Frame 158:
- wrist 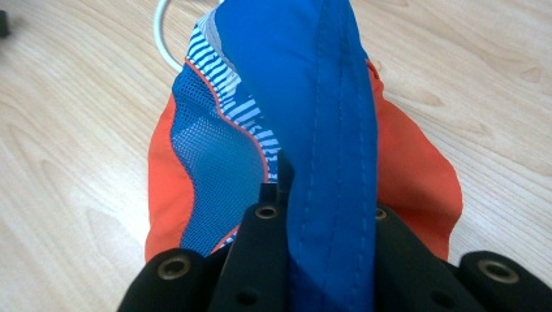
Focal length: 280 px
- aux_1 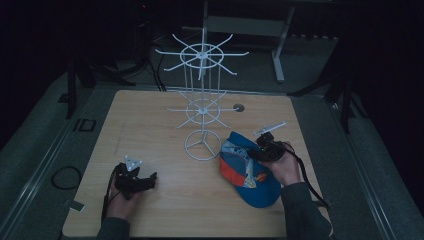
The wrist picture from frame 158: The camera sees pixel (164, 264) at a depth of 61 millimetres.
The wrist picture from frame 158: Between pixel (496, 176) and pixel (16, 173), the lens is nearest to pixel (496, 176).
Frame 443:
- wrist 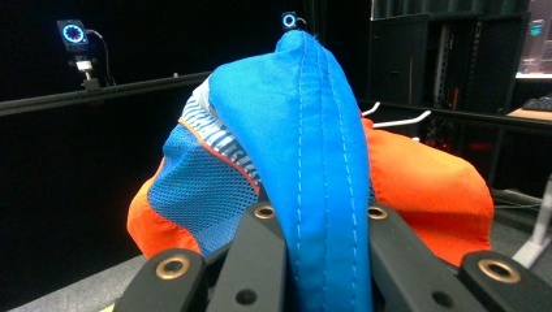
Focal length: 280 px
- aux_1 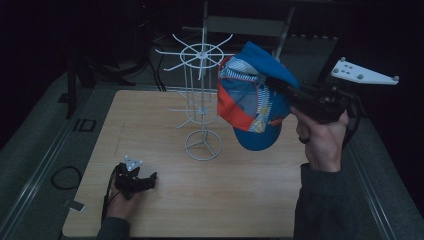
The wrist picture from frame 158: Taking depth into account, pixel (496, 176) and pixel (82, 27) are 358 millimetres apart.
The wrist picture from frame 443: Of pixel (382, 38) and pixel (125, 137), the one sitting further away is pixel (382, 38).
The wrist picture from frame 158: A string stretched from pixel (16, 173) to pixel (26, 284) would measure 85 millimetres.
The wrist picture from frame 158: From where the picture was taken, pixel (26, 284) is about 194 millimetres away.
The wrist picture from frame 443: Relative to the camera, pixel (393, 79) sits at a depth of 1642 millimetres.
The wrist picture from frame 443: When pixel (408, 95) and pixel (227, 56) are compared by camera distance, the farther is pixel (408, 95).
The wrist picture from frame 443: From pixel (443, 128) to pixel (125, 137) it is 2016 millimetres.
